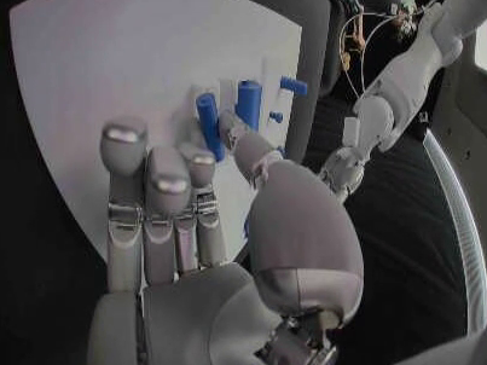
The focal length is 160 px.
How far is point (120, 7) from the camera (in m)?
0.063
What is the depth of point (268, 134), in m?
0.269
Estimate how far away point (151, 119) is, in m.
0.107
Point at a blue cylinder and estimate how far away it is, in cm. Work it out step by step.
Position in the image: (248, 104)
Opposite edges: (237, 103), (260, 106)
Size in pixels = sqrt((260 - 237)**2 + (106 - 103)**2) = 23 px
Physical size ~ 2.2 cm
Distance from the camera = focal length * physical size / size in pixels = 160 * 2.2 / 23 = 15.3 cm
